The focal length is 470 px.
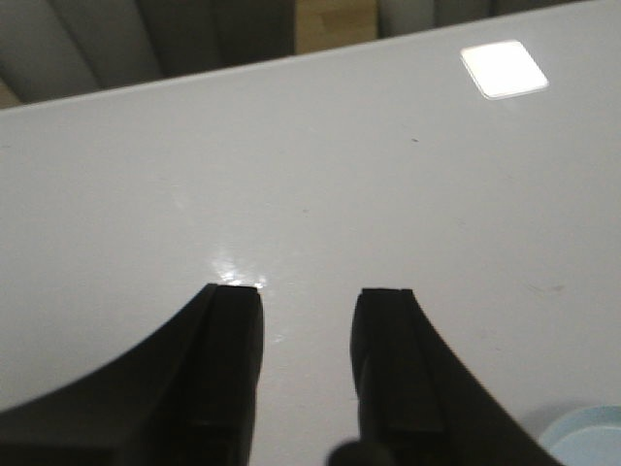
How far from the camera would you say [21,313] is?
47.1cm

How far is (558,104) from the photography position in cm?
60.0

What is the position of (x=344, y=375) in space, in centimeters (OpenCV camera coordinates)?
(3.0, 14.5, 42.4)

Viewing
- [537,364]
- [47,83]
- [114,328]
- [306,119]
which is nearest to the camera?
[537,364]

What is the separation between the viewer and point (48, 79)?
2.442 feet

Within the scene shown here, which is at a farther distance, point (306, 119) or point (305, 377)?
point (306, 119)

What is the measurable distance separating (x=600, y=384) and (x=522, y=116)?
32.3 centimetres

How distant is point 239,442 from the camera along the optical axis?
0.08 m

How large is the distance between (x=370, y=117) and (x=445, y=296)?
25.0 centimetres

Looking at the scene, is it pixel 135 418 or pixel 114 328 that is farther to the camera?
pixel 114 328

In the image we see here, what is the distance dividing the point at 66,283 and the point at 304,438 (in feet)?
0.93

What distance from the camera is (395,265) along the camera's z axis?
483mm

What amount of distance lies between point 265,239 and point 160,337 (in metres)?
0.42

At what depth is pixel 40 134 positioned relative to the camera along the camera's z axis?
607 millimetres

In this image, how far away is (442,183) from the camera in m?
0.54

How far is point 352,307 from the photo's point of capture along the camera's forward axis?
460 millimetres

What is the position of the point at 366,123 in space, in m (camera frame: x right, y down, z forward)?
(0.069, -0.110, 0.596)

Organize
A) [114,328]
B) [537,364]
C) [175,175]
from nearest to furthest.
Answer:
[537,364] < [114,328] < [175,175]

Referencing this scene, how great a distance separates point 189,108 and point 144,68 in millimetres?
251

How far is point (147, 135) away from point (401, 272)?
1.167ft

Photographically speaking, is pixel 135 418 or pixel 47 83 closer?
pixel 135 418

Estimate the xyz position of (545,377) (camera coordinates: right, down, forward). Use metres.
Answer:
(0.203, 0.143, 0.415)

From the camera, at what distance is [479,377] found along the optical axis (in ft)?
1.37
